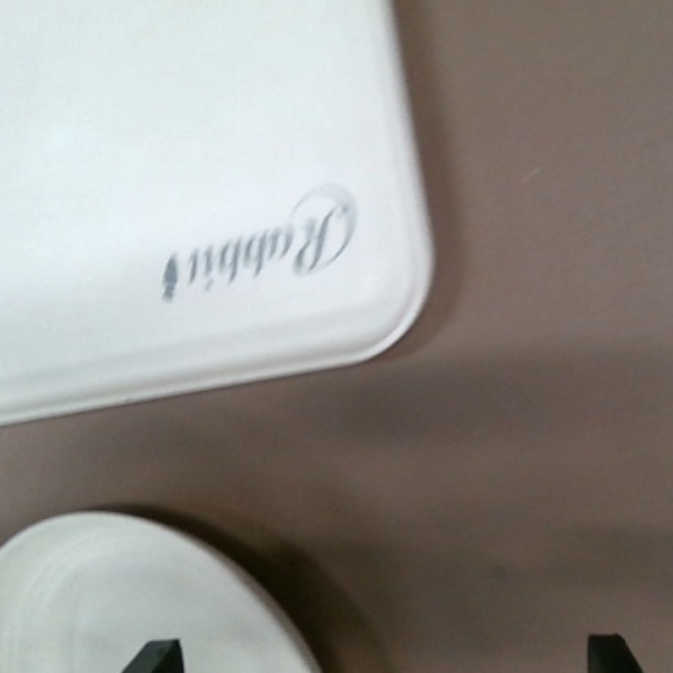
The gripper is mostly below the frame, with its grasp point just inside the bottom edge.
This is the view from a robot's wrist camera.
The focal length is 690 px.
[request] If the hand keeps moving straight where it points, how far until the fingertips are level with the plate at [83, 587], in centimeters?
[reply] 12.4 cm or so.
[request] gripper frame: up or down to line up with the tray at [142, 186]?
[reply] You'd move up.
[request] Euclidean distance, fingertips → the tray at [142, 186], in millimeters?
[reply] The tray at [142, 186] is 189 mm away.
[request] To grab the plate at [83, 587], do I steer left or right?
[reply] Easy: left.
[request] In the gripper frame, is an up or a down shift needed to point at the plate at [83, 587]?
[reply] Shift down.
